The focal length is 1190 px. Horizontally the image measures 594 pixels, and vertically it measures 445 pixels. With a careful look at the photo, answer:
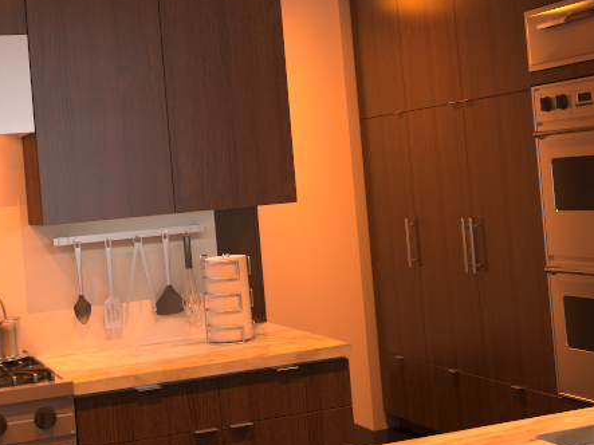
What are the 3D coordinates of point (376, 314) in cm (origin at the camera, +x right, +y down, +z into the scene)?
(44, 51, 672)

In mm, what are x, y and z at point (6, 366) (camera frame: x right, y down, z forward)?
(-952, 469, 3933)

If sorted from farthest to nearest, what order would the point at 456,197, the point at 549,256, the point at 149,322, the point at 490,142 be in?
the point at 456,197
the point at 490,142
the point at 549,256
the point at 149,322

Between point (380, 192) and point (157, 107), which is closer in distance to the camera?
point (157, 107)

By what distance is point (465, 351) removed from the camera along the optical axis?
5.78m

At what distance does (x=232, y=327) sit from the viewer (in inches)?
160

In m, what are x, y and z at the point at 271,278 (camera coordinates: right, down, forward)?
(-0.17, 0.37, 8.11)

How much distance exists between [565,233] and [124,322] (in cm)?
184

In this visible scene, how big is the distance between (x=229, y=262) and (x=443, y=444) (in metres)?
1.78

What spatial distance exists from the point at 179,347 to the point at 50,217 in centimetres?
63

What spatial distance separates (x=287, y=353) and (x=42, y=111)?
3.64 ft

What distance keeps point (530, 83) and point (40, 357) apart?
7.61 ft

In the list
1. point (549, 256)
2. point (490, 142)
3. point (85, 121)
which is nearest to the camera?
point (85, 121)

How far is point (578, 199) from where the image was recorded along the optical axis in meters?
4.76

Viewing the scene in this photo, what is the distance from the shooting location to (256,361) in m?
3.74

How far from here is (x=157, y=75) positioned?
399cm

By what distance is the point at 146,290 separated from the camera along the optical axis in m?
4.30

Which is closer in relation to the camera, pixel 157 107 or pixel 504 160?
pixel 157 107

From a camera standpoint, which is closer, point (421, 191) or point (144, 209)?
point (144, 209)

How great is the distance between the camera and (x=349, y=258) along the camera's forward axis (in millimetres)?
6845

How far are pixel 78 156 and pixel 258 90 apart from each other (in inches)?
26.2

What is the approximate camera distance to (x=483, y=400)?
5.67 m

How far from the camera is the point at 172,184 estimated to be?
4011mm
